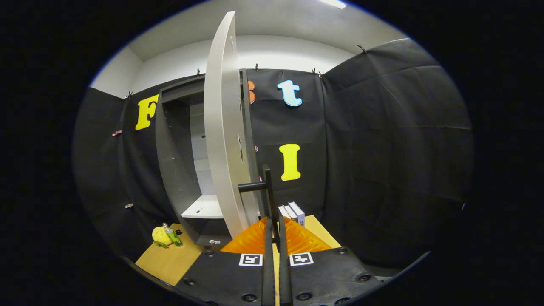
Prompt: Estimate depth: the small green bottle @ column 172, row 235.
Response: ~47.8cm

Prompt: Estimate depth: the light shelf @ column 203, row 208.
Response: ~50.4cm

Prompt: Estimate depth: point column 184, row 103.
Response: ~53.1cm

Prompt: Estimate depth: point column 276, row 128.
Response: ~102.0cm

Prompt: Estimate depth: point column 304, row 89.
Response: ~103.8cm

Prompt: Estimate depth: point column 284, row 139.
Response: ~104.8cm

